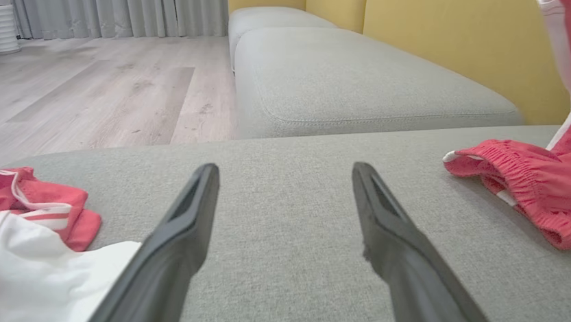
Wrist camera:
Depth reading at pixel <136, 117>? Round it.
5 feet

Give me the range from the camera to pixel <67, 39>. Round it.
11 feet

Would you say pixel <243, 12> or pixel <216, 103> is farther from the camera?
pixel <243, 12>

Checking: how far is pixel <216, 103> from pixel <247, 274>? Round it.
5 feet

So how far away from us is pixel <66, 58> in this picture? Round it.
8 feet

